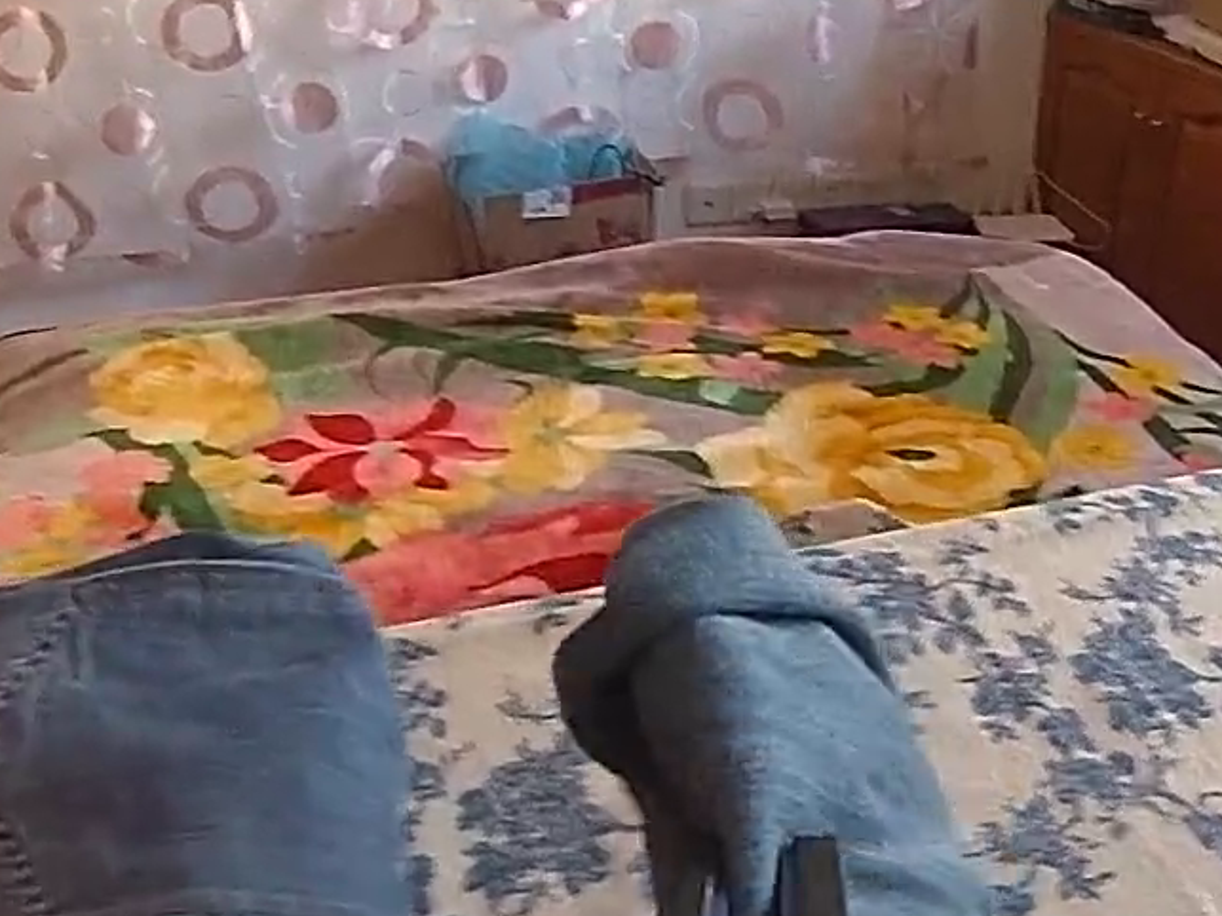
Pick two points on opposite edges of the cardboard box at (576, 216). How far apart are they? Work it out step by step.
Physical size ≈ 32.9 cm
Edge pixels: (460, 242), (654, 200)
Apparent size = √((654 − 460)² + (242 − 200)²) = 198 px
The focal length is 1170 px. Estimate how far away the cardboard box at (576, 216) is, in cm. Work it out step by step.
Depth = focal length × physical size ÷ apparent size = 1170 × 32.9 ÷ 198 = 194.4 cm
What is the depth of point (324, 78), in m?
1.766
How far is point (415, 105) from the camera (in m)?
1.859
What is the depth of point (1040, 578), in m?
0.480
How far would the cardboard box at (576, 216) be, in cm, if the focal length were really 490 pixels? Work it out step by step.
Depth = focal length × physical size ÷ apparent size = 490 × 32.9 ÷ 198 = 81.4 cm
